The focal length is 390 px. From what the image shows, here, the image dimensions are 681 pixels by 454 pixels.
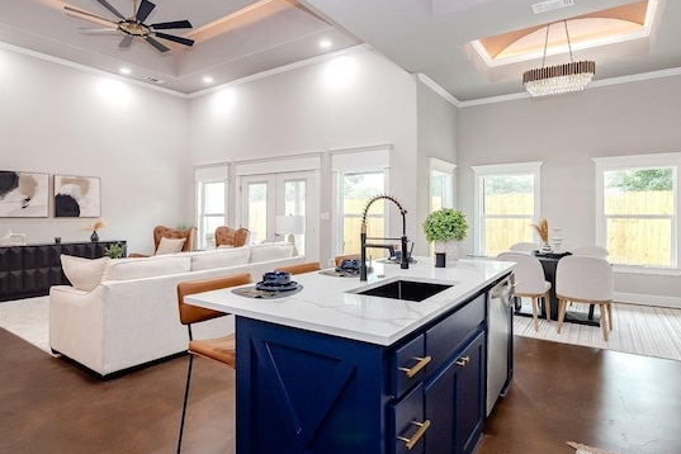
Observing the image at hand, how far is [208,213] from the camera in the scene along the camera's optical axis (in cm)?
850

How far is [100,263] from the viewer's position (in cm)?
337

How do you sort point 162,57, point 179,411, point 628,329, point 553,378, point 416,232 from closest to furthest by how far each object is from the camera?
point 179,411 < point 553,378 < point 628,329 < point 416,232 < point 162,57

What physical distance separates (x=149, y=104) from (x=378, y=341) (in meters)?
8.46

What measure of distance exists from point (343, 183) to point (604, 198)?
4.07m

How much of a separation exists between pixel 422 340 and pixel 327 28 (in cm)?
523

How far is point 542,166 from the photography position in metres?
6.49

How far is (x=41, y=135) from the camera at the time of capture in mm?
6614

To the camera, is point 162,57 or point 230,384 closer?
point 230,384

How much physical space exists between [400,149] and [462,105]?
2268 mm

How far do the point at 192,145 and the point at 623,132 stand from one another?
316 inches

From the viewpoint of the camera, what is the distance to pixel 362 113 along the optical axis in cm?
613

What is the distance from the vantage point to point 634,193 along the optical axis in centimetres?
585

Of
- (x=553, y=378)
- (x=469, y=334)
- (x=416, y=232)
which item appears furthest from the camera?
(x=416, y=232)

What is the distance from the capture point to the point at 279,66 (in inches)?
278

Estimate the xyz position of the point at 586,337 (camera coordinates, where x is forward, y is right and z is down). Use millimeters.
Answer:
(4239, 2659, 1198)

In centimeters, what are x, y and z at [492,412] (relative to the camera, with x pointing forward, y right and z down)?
(272, 105, 128)

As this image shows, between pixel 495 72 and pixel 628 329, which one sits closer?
pixel 628 329

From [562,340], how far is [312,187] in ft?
13.9

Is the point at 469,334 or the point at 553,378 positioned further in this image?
the point at 553,378

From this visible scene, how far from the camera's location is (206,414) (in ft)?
8.73

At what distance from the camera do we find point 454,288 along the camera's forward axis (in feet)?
6.55

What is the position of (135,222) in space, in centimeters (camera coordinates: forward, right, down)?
(790, -409, -9)
